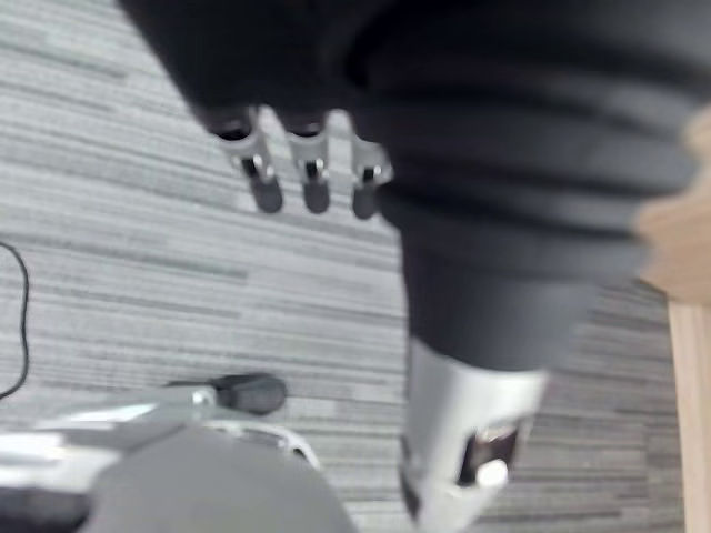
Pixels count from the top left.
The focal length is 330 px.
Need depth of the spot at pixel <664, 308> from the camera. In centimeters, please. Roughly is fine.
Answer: Roughly 83cm.
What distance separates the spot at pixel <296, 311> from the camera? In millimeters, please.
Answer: It's about 570mm away.
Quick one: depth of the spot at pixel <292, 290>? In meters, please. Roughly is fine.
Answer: Estimated at 0.57m.
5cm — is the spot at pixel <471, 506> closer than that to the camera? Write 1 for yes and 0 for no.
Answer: 0
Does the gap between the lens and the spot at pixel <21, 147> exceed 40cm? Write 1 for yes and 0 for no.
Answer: 1
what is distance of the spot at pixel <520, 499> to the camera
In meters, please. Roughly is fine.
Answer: The camera is 0.64m from the spot at pixel <520, 499>.
